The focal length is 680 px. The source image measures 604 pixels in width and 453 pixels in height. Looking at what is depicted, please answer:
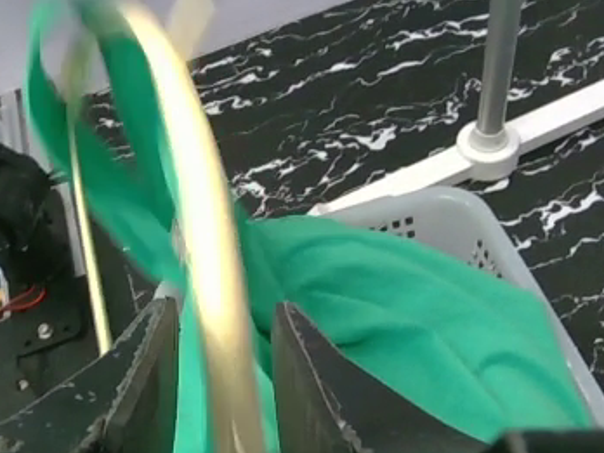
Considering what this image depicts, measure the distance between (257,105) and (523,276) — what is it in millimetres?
402

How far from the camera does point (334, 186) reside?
69.5 centimetres

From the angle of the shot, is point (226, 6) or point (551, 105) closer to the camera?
point (551, 105)

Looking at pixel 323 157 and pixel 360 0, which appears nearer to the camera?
pixel 323 157

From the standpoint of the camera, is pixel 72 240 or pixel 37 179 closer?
pixel 37 179

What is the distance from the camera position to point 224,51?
2.796 ft

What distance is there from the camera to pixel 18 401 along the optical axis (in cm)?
59.1

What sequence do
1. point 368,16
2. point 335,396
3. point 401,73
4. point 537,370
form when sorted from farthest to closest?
point 368,16
point 401,73
point 537,370
point 335,396

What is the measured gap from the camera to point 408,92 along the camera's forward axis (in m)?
0.759

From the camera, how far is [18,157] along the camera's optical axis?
0.584m

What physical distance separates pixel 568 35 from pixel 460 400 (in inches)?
21.55

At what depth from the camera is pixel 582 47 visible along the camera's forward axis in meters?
0.762

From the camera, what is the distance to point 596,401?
1.397ft

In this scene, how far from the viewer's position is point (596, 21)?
0.783 metres

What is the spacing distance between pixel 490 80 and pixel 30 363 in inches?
19.05

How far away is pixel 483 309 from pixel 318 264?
10.4cm

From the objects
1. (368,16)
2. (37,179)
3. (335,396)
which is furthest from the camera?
(368,16)

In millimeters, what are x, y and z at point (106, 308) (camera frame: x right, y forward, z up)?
(-190, 644, -79)

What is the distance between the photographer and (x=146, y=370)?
9.8 centimetres

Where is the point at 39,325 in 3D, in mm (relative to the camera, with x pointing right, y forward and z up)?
(-253, 632, -95)

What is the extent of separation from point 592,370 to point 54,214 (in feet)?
1.751

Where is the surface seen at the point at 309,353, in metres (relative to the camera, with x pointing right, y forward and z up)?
(0.001, 0.108, -0.020)

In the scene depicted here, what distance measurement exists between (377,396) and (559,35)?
77.5cm
